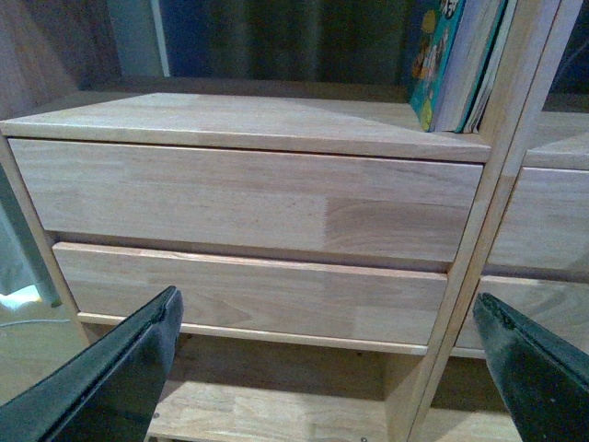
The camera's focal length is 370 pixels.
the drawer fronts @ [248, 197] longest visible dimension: 54.5 centimeters
